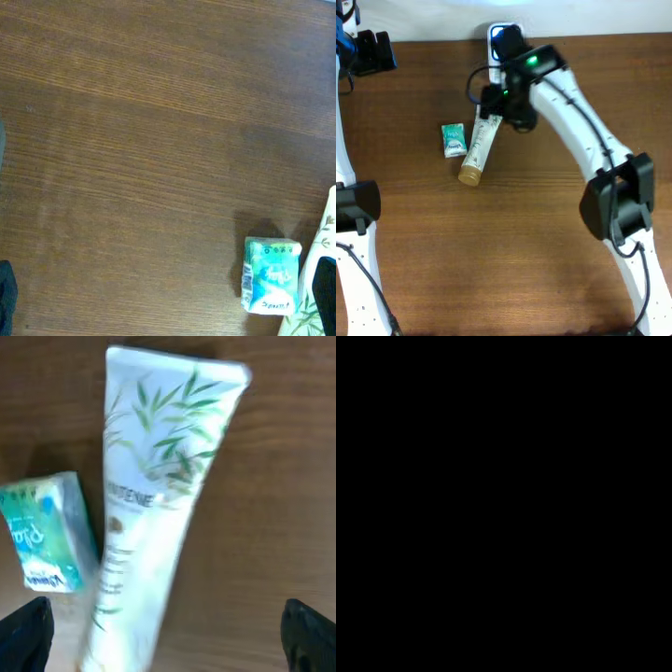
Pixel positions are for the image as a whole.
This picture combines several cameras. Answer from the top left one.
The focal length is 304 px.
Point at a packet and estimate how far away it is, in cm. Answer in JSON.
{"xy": [270, 273], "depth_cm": 29.8}
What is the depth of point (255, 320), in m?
0.33
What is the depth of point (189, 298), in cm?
32.5
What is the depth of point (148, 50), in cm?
31.8
